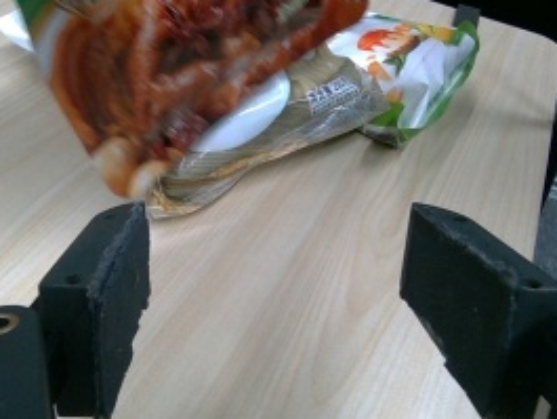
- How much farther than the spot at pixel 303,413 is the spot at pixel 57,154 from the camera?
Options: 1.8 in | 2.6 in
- 2.6 in
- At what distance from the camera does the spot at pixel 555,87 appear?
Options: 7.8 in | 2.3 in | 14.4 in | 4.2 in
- 14.4 in
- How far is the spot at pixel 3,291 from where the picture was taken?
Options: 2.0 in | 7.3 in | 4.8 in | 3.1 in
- 7.3 in
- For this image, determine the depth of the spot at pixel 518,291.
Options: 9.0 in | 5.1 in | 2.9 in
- 2.9 in
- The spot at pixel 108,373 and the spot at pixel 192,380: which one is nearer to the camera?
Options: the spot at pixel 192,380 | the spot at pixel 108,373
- the spot at pixel 108,373
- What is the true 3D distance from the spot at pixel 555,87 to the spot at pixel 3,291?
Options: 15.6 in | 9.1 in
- 15.6 in
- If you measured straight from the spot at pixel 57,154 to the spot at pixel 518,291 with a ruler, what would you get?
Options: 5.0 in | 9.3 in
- 9.3 in
